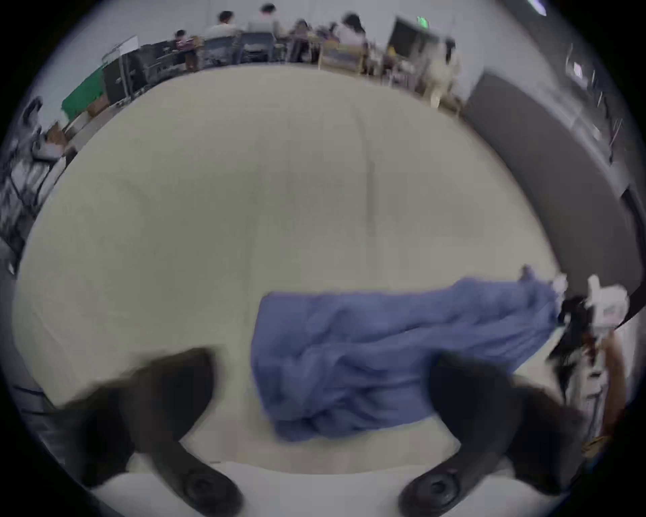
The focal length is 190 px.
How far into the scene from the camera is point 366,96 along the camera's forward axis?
484 millimetres

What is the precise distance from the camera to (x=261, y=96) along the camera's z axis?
1.173ft

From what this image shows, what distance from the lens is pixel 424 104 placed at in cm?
68.8

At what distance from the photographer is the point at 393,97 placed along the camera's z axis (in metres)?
0.565
